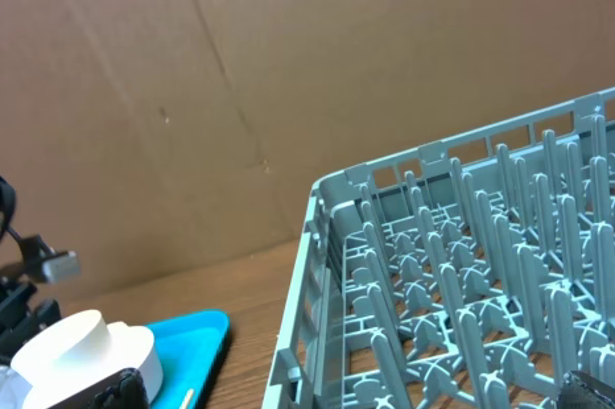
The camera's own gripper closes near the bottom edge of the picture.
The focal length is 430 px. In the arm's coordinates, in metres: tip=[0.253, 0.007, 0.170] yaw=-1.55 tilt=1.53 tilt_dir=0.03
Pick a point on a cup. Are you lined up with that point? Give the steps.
Cup: pixel (82, 350)
Going straight down, the gripper lands: below the picture
Offset right in the picture ~ -0.276 m
Offset up in the picture ~ 0.214 m
Picture right, in the arm's axes = (cos(yaw), sin(yaw)) = (cos(-1.55), sin(-1.55)) = (0.021, -1.000)
Picture up, in the arm's axes = (-sin(yaw), cos(yaw)) = (1.000, 0.021)
Move = offset right * picture right + offset up * picture up = -0.276 * (0.021, -1.000) + 0.214 * (1.000, 0.021) = (0.208, 0.280) m
Target = tip + move = (0.253, 0.007) + (0.208, 0.280) = (0.461, 0.287) m
Length of the move = sqrt(0.208**2 + 0.280**2) = 0.349 m
Lined up (within 0.02 m)? 0.349 >= 0.02, so no
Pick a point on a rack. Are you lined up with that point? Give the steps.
Rack: pixel (527, 329)
Going straight down, the gripper lands: below the picture
Offset right in the picture ~ 0.085 m
Offset up in the picture ~ 0.179 m
Picture right, in the arm's axes = (cos(yaw), sin(yaw)) = (cos(-1.55), sin(-1.55)) = (0.021, -1.000)
Picture up, in the arm's axes = (-sin(yaw), cos(yaw)) = (1.000, 0.021)
Move = offset right * picture right + offset up * picture up = 0.085 * (0.021, -1.000) + 0.179 * (1.000, 0.021) = (0.181, -0.081) m
Target = tip + move = (0.253, 0.007) + (0.181, -0.081) = (0.434, -0.074) m
Length of the move = sqrt(0.181**2 + (-0.081)**2) = 0.198 m
Lined up (within 0.02 m)? 0.198 >= 0.02, so no
